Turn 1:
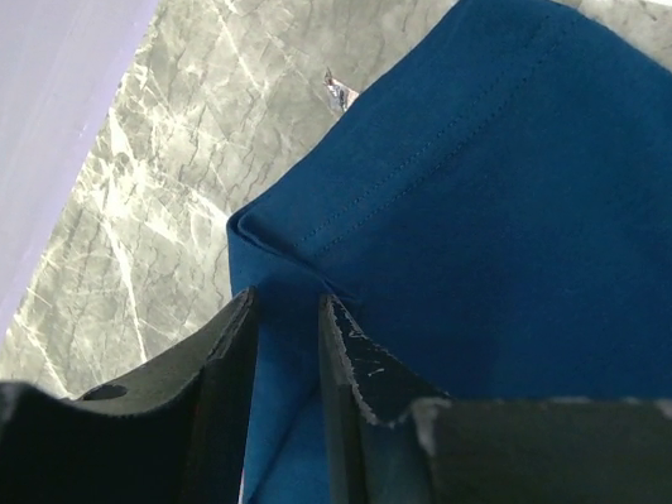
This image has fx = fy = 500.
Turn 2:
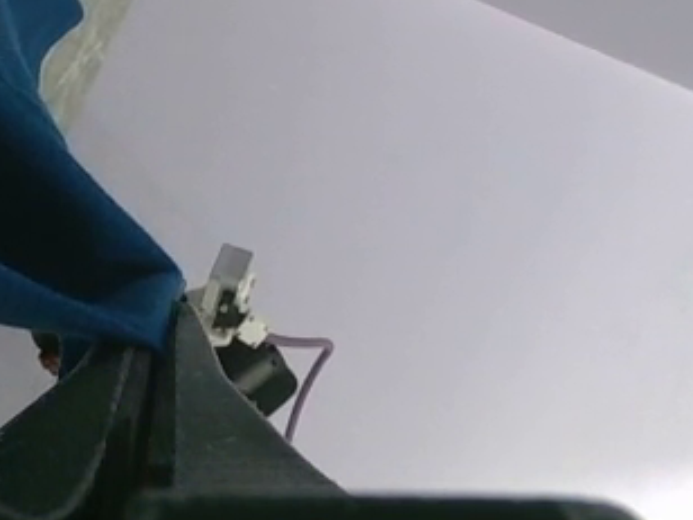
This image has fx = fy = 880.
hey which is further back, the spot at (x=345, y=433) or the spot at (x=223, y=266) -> That would be the spot at (x=345, y=433).
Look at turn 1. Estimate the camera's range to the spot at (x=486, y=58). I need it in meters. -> Roughly 0.133 m from the viewpoint.
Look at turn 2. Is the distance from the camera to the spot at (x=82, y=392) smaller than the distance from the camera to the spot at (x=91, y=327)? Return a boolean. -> True
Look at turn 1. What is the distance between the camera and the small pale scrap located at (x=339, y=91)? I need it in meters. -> Close to 0.156 m.
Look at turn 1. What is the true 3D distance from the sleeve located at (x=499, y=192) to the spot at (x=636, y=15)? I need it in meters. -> About 0.053 m apart.
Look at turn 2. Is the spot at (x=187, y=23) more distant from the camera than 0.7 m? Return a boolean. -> True
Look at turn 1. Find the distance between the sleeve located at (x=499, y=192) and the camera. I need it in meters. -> 0.132 m from the camera.
